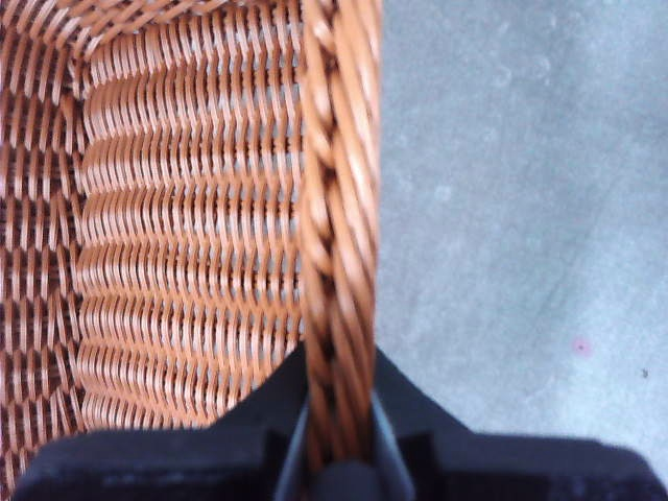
Q: I need to know which is nearer the camera, point 567,475 or point 617,440.
A: Point 567,475
Q: I need to know which is nearer the camera, point 124,348 or point 255,204.
A: Point 255,204
Q: I need to know which is nearer the camera, point 67,371 or point 407,227.
A: Point 67,371
Q: Compute the norm of the vector from point 407,227 to point 255,204. Measure in mm. A rough figure will do. Write numbers in words.
A: One hundred forty-six millimetres
Q: Give the depth of point 281,260 relative to the camera. Measure in mm. A rough figure will do. Write numbers in words.
A: One hundred eighty millimetres
